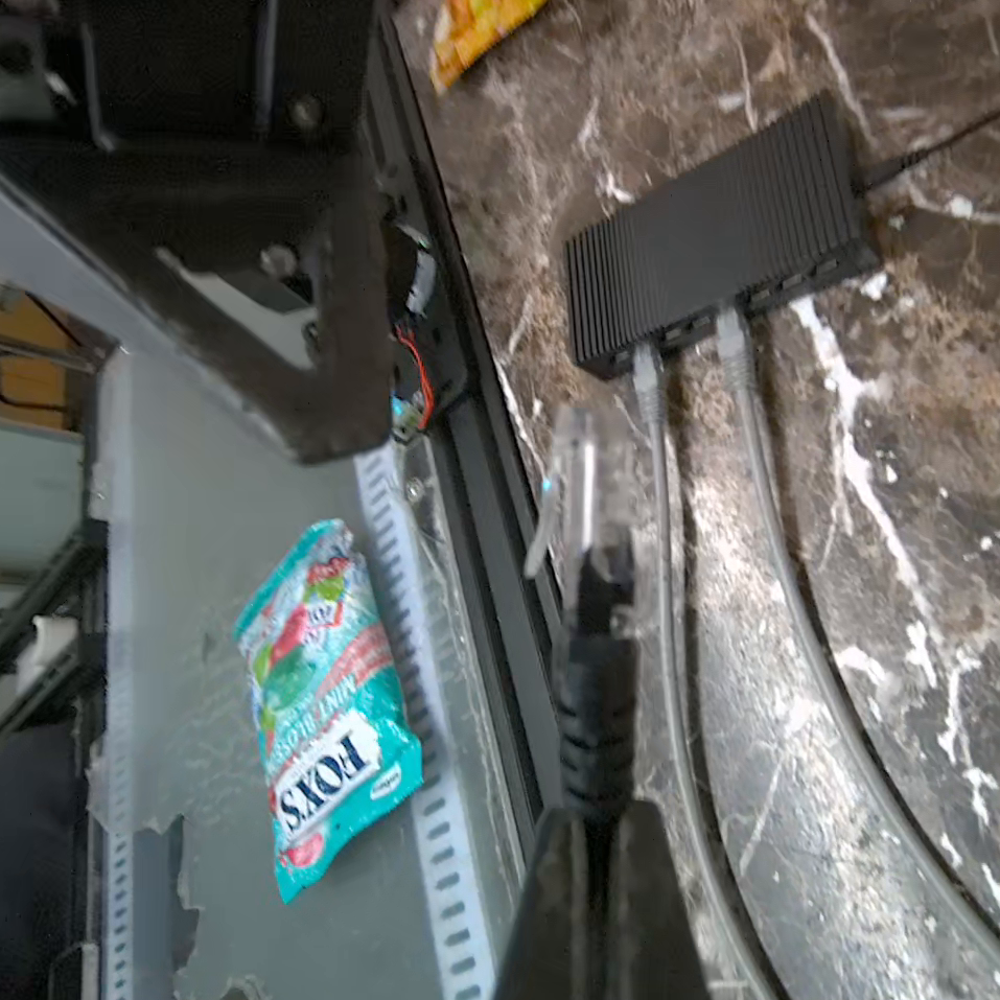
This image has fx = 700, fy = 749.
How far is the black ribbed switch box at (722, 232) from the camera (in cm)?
31.0
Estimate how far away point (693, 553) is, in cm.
30.5
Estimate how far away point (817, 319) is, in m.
0.29
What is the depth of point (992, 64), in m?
0.27
